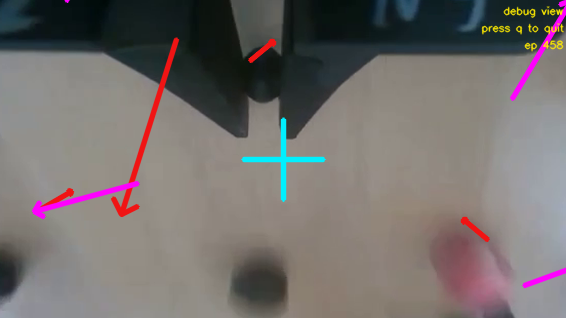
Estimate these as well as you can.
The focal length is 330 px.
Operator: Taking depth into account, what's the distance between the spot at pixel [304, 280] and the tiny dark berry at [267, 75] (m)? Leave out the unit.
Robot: 0.117
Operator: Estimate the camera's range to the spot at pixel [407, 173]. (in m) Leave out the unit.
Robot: 0.137
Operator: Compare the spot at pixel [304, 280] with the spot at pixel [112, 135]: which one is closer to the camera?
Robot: spot at pixel [112, 135]
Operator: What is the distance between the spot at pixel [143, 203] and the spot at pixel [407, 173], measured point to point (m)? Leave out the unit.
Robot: 0.115
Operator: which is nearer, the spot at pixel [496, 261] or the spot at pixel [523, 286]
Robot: spot at pixel [496, 261]
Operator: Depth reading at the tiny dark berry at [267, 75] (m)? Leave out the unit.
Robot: 0.096
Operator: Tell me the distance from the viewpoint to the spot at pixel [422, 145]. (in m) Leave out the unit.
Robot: 0.130
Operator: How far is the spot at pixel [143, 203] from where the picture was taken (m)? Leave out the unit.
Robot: 0.150
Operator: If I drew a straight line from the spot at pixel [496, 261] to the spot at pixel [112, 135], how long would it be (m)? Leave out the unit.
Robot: 0.168
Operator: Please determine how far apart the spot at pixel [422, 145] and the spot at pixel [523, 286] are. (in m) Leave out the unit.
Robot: 0.114
